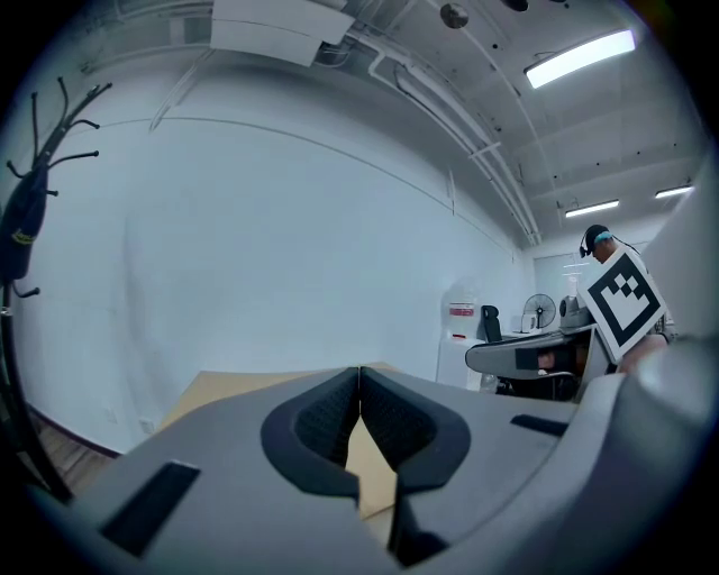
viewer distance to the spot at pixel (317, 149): 105.8 cm
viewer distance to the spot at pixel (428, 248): 153.2 cm
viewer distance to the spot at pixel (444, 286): 161.2 cm
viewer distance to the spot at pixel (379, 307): 119.4 cm
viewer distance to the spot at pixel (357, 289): 111.9 cm
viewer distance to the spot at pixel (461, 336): 140.7 cm
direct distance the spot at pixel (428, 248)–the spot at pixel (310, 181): 116.4 cm
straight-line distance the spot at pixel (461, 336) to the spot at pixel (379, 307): 88.8 cm
